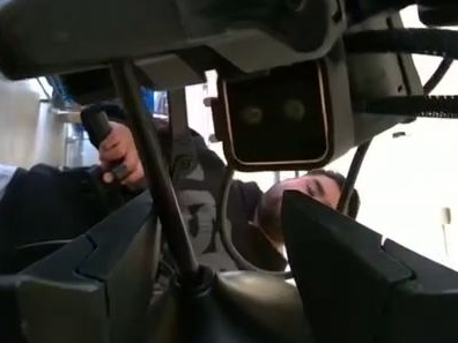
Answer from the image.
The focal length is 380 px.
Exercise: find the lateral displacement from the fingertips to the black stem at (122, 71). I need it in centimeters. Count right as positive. -2.5
